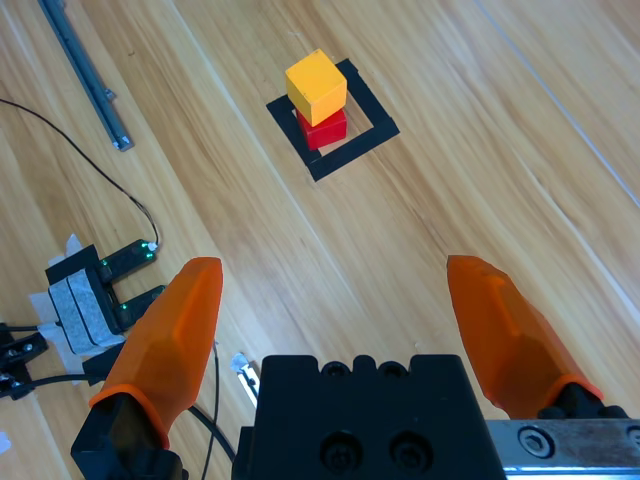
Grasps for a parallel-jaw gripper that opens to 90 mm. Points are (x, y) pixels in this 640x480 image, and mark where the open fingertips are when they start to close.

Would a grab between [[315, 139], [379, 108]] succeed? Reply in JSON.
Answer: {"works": false, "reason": "slips"}

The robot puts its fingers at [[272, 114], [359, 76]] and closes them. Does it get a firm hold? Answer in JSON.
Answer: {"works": true}

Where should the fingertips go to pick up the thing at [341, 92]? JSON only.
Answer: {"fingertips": [[286, 113], [350, 84]]}

